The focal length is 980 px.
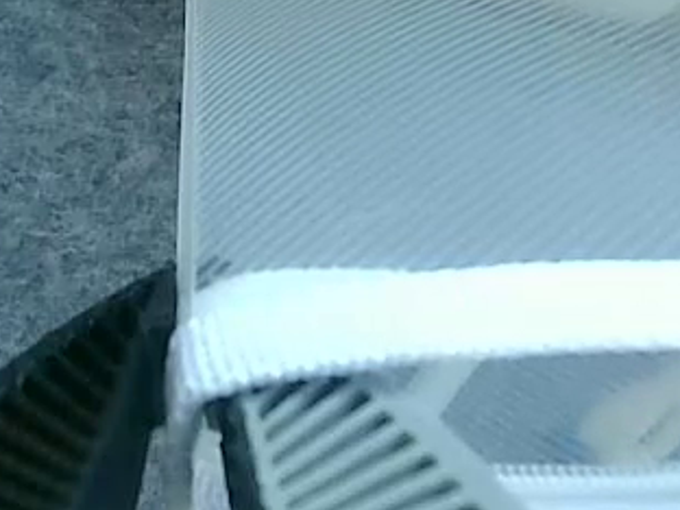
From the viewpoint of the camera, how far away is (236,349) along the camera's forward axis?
0.112 meters

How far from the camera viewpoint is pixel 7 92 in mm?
271

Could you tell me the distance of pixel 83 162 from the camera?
274 mm

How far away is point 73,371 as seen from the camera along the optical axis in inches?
4.47

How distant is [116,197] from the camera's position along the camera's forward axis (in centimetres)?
27.5

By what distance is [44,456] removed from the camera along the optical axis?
9.9 centimetres

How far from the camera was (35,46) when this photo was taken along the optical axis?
0.890ft

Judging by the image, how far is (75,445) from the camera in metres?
0.101

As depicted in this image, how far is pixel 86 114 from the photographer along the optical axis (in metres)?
0.274
